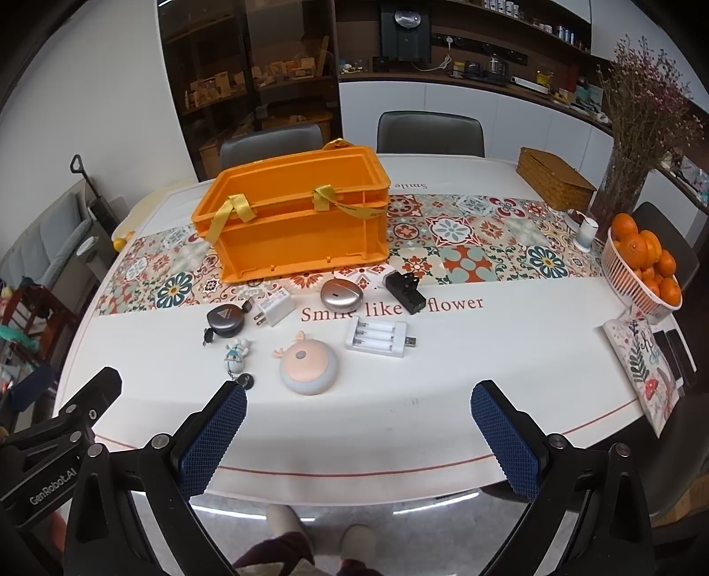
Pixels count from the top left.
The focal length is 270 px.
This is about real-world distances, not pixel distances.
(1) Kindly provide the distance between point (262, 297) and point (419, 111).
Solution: 80.7 cm
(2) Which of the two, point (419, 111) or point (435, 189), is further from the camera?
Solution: point (419, 111)
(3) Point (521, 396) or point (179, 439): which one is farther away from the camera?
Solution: point (521, 396)
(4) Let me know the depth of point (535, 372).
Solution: 31.3 cm
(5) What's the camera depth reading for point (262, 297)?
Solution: 42.2 cm
